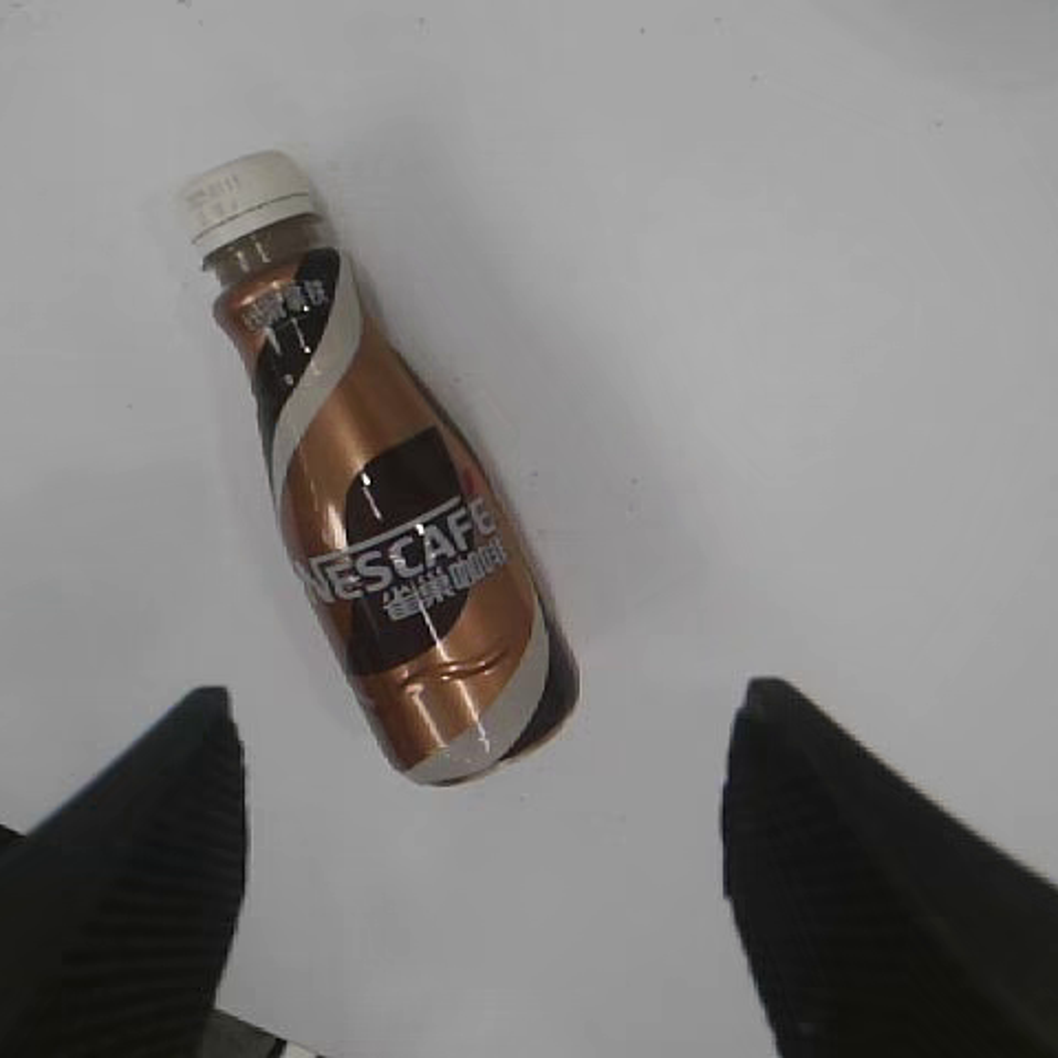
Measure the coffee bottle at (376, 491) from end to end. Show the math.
True span ≈ 16.1 cm
Edges: (218, 167), (508, 759)
Apparent span = √((508 − 218)² + (759 − 167)²) = 659 px
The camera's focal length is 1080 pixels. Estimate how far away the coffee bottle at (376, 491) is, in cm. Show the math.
Distance from the camera = focal length × true span / apparent span = 1080 × 16.1 / 659 = 26.4 cm
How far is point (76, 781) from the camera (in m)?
0.321
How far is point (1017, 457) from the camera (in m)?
0.328
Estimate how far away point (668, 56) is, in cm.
30.3
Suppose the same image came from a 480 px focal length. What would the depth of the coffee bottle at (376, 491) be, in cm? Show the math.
Distance from the camera = focal length × true span / apparent span = 480 × 16.1 / 659 = 11.7 cm
